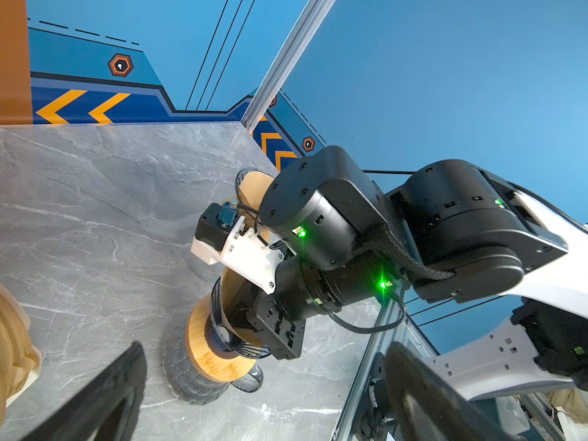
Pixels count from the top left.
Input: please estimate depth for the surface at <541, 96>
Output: 55.6 cm
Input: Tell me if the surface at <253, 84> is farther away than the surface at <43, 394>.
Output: Yes
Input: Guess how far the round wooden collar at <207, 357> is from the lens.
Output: 27.4 cm
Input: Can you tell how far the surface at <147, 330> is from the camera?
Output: 34.0 cm
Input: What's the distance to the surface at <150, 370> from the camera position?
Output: 31.8 cm
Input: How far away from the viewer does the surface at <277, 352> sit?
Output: 23.2 cm
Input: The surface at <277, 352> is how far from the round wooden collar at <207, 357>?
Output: 9.8 cm
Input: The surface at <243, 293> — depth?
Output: 25.7 cm
